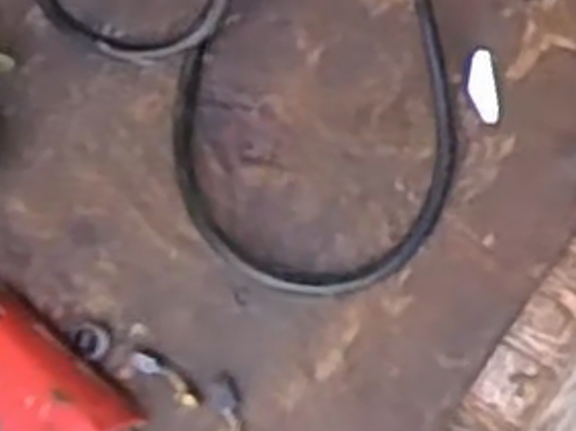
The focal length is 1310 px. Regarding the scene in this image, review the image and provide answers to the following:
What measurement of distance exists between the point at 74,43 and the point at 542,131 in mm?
194

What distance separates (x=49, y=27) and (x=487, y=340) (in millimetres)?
223

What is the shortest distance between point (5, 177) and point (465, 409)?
0.203 meters

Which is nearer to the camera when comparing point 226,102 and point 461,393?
point 461,393

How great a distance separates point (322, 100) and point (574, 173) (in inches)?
4.08

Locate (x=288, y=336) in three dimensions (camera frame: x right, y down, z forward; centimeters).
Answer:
(0.0, 4.4, 48.9)

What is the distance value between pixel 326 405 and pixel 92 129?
0.149m

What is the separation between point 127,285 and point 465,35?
6.45 inches

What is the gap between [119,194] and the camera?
20.71 inches

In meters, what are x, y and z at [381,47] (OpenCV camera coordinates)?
(0.037, -0.068, 0.526)

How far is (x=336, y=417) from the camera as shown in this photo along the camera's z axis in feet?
1.570

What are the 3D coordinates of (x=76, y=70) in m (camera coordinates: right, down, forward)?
(-0.084, -0.059, 0.546)

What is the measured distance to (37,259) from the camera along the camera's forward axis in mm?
525

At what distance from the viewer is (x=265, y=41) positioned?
21.20 inches

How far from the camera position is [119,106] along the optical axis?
1.768 feet

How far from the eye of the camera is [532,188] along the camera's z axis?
49.3cm

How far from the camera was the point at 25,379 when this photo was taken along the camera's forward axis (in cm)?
47.6

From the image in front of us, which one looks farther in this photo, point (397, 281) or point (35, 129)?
point (35, 129)

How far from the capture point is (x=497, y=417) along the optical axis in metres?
0.476

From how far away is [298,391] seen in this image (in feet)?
1.588
